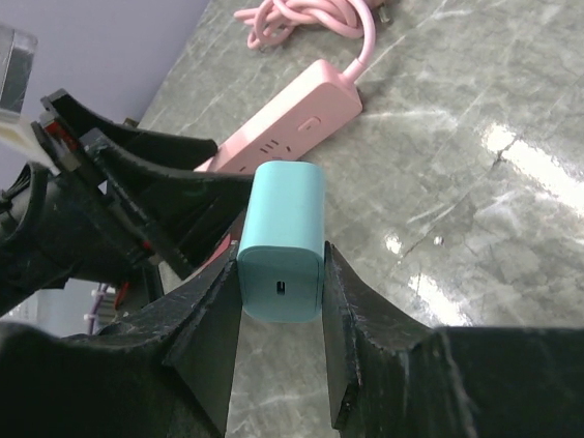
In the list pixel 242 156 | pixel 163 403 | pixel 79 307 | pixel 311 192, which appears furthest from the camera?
pixel 79 307

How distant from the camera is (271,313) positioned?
0.145 meters

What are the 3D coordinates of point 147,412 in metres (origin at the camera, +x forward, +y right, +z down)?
(0.064, -0.022, 0.030)

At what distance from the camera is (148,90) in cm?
67.3

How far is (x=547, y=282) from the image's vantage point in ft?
0.599

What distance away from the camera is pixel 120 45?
61.2 centimetres

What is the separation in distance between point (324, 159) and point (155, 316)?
242 millimetres

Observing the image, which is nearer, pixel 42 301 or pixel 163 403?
pixel 163 403

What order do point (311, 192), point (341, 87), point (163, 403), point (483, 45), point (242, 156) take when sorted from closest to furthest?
point (163, 403) → point (311, 192) → point (483, 45) → point (341, 87) → point (242, 156)

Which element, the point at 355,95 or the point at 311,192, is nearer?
the point at 311,192

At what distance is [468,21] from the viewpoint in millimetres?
247

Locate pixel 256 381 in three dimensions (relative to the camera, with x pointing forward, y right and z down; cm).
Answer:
(30.3, -2.6, 11.9)

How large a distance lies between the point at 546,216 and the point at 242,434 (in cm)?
24.7

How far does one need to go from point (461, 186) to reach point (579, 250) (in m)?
0.066

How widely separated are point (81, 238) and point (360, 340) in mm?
219

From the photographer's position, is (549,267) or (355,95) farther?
(355,95)

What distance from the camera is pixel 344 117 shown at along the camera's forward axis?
0.297 metres

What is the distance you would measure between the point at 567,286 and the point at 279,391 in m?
0.191

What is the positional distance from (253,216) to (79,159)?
0.136 m

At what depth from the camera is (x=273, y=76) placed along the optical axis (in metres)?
0.395

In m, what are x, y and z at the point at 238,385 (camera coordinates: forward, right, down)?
(0.316, -0.041, 0.128)

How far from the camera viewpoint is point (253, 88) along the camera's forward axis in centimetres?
41.8

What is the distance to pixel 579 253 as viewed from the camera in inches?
6.95
